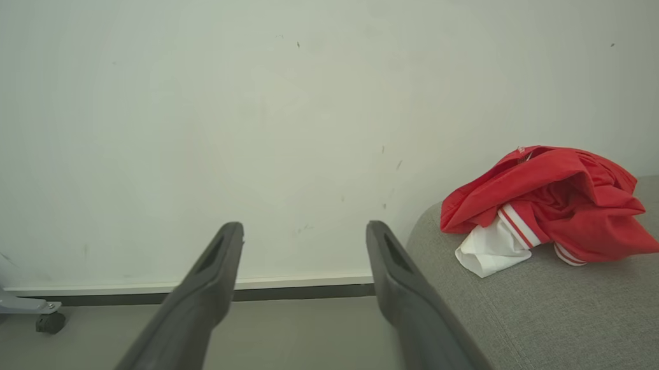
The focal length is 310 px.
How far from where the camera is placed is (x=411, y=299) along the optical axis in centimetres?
7.7

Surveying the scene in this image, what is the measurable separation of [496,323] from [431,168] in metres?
0.392

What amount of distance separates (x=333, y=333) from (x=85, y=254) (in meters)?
0.662

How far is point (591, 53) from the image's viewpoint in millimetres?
565

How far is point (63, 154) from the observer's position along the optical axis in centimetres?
65.2

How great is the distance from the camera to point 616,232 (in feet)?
0.901

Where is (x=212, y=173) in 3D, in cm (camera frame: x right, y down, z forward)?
(-25.2, -2.4, 66.4)

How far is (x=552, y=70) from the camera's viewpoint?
1.898 ft

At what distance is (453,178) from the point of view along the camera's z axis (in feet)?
2.143

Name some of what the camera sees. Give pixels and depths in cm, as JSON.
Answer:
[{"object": "red garment", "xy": [548, 208], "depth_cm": 33.0}]

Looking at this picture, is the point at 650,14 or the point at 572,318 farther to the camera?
the point at 650,14

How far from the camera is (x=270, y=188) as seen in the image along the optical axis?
67.2cm

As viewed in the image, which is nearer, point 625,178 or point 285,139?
point 625,178

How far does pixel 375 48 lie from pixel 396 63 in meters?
0.046

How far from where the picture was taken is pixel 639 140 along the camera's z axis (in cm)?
60.7

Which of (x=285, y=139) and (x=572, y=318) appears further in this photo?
(x=285, y=139)

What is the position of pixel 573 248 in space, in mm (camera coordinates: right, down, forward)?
(242, 63, 304)

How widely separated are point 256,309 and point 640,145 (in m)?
0.896
